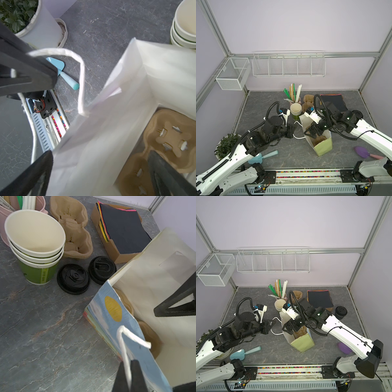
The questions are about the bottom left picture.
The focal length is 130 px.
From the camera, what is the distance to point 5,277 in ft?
1.183

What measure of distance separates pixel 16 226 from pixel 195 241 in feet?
2.398

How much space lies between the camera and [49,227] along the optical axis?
291 mm

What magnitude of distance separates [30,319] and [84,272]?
173 mm

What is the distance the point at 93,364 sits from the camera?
346mm

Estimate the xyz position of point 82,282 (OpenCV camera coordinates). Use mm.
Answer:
(-38, -30, 397)

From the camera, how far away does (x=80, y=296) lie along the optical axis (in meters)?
0.401

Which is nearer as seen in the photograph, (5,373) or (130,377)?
(130,377)

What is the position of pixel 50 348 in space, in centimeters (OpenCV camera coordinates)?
(-10.2, 11.4, 33.3)

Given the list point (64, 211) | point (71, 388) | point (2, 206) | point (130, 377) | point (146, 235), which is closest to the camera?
point (130, 377)

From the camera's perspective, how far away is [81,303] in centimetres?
39.6

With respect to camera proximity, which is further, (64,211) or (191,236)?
(191,236)

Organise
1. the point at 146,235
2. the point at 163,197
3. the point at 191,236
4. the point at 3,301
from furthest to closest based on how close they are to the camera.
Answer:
the point at 163,197, the point at 191,236, the point at 146,235, the point at 3,301

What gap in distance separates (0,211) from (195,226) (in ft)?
2.449

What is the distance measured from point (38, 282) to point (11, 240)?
0.125 metres

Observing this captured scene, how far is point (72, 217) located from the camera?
485 millimetres

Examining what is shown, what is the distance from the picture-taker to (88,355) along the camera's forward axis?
0.351 meters

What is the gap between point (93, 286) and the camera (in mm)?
426

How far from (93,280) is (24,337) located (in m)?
0.215

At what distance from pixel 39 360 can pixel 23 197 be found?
33.5 cm

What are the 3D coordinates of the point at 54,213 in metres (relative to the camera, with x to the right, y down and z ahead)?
(-0.114, -0.210, 0.409)

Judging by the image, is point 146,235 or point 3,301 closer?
point 3,301

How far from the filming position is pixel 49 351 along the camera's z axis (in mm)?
331
